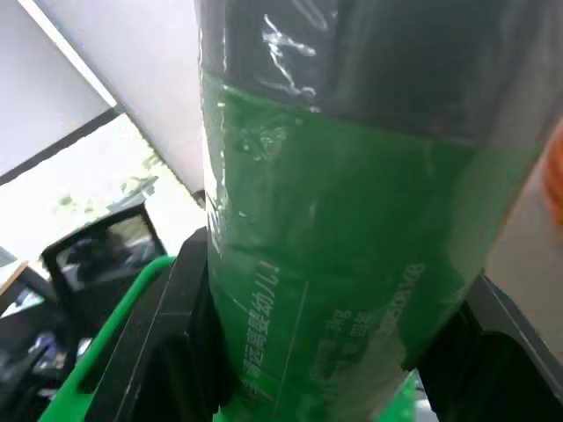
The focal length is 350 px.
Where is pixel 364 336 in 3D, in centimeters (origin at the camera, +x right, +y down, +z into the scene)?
(1.3, 2.0, 5.6)

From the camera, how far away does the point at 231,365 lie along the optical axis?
0.06 meters

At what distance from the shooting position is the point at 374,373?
60 mm

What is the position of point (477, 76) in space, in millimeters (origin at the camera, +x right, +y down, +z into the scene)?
(26, -18, 45)

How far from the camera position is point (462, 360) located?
62 mm

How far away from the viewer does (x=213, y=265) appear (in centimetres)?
6.0

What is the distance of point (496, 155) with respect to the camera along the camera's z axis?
5.1 cm

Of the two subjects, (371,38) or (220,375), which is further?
(220,375)

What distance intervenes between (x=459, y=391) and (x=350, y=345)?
1.06 inches

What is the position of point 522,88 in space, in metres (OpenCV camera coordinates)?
(0.033, -0.017, 0.047)

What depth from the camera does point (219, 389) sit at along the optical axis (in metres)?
0.07

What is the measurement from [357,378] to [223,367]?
2.5 centimetres

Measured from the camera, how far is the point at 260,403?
6.4 centimetres

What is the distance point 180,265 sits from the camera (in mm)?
67

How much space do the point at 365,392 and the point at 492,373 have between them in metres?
0.02

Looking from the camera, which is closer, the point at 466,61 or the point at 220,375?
the point at 466,61

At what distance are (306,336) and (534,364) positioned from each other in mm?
37

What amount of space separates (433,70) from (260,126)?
25mm

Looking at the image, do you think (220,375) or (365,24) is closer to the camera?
(365,24)

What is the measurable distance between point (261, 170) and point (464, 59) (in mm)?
31

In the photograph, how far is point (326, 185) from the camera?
5.2 centimetres
